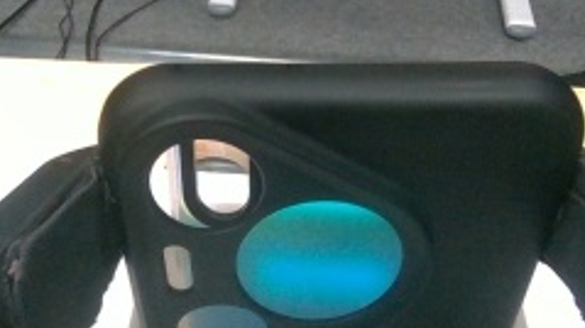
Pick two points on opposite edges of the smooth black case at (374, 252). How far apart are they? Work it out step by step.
Actual span ≈ 7.0 cm
Edge pixels: (126, 252), (539, 252)
Apparent span = 539 - 126 = 413 px
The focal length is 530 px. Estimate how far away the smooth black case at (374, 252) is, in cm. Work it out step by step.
Depth = focal length · actual span / apparent span = 530 · 7.0 / 413 = 9.0 cm
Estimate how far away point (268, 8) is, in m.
1.410
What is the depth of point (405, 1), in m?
1.430
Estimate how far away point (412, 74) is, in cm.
8.1
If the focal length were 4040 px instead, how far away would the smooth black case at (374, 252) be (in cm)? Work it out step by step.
Depth = focal length · actual span / apparent span = 4040 · 7.0 / 413 = 68.5 cm
